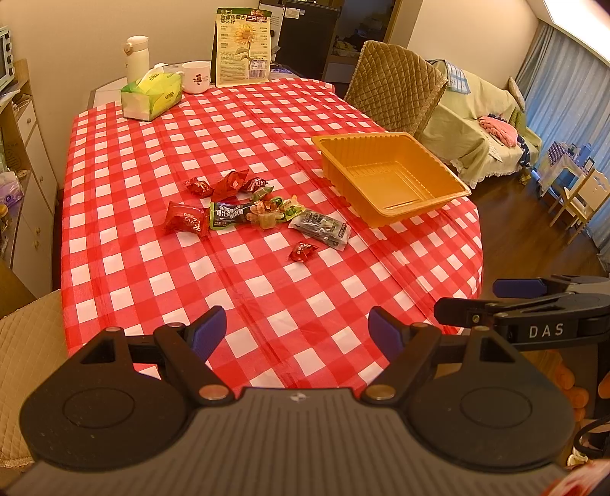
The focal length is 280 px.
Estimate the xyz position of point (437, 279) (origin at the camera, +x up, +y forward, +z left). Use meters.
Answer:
(-0.061, 0.414, -0.223)

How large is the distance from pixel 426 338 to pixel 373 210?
348 mm

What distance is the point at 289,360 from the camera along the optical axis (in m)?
0.292

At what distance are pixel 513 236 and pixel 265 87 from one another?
2.352 meters

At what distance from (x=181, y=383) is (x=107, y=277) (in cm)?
32.4

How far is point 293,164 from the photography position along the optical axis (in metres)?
0.531

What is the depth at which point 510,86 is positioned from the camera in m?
2.819

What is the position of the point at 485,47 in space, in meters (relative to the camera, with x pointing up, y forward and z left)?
(2.179, 2.108, -2.122)

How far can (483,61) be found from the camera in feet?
7.378

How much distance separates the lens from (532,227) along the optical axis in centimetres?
217.5

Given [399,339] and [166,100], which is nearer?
[399,339]

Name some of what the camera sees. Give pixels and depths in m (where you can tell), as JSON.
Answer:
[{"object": "table", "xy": [266, 126], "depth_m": 0.615}, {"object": "bright ceiling panel", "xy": [575, 23]}]

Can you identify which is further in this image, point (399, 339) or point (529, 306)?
point (529, 306)

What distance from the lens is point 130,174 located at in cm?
43.9

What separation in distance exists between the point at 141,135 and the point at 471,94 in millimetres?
2929

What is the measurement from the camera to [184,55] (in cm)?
115.1

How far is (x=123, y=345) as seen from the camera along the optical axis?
76mm

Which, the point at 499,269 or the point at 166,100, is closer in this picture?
the point at 166,100
